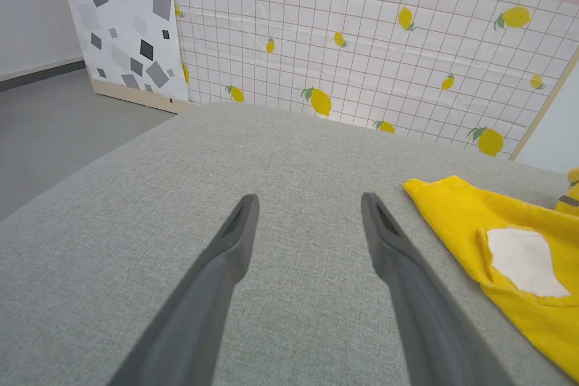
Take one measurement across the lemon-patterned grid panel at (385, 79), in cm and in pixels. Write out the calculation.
True span ≈ 121.6 cm
Edge pixels: (190, 79), (558, 79)
Apparent span = 558 - 190 = 368 px
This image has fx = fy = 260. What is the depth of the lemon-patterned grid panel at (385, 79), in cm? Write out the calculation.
Distance from the camera = focal length · true span / apparent span = 260 · 121.6 / 368 = 85.9 cm
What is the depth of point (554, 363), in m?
0.16
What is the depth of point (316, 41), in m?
0.83
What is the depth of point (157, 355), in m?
0.05
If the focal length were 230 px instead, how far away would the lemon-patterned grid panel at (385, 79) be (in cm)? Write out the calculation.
Distance from the camera = focal length · true span / apparent span = 230 · 121.6 / 368 = 76.0 cm
